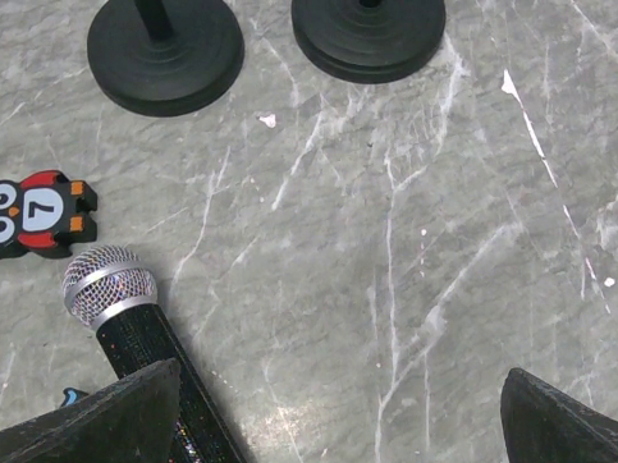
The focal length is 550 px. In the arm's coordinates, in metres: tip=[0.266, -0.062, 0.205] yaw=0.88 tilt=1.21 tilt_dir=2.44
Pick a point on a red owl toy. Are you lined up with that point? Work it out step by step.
Red owl toy: pixel (33, 218)
Spot straight below the gripper: (339, 440)
Gap right in the image ≈ -0.195 m
Gap up in the image ≈ 0.131 m
Image right, in the arm's axes = (cos(yaw), sin(yaw)) = (cos(0.88), sin(0.88)) = (0.637, 0.771)
Image up, in the arm's axes = (-sin(yaw), cos(yaw)) = (-0.771, 0.637)
Move = gap right × image right + gap up × image up = -0.195 × (0.637, 0.771) + 0.131 × (-0.771, 0.637) = (-0.225, -0.067) m
New position = tip + move = (0.266, -0.062) + (-0.225, -0.067) = (0.041, -0.129) m
Distance to move = √((-0.225)² + (-0.067)²) = 0.235 m
Lined up (within 0.02 m)? 0.235 ≥ 0.02, so no
